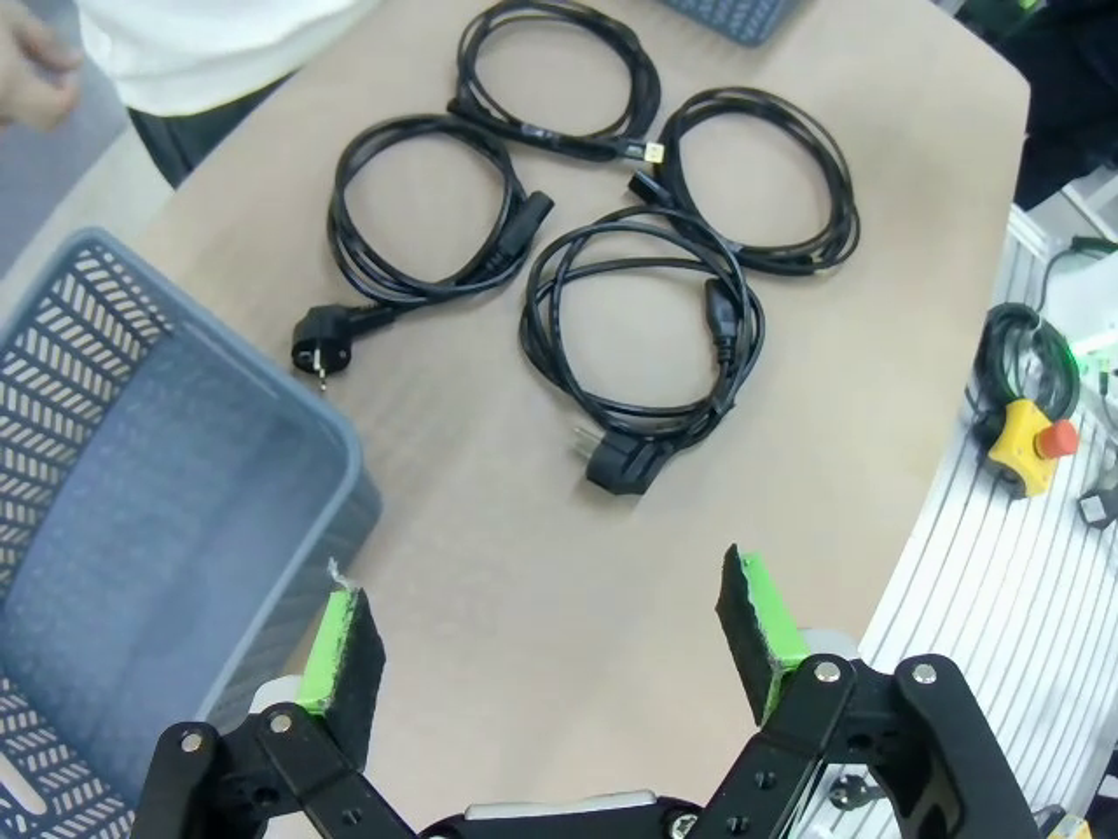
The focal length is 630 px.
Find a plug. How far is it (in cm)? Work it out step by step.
Pixel: (626, 464)
Edges: (617, 493), (627, 436)
Apparent size = √((627 - 617)² + (493 - 436)²) = 58 px
Physical size ≈ 3.3 cm
Distance = focal length × physical size / apparent size = 630 × 3.3 / 58 = 35.8 cm
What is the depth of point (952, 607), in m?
0.55
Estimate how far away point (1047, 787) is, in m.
0.50
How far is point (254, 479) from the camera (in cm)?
36.3
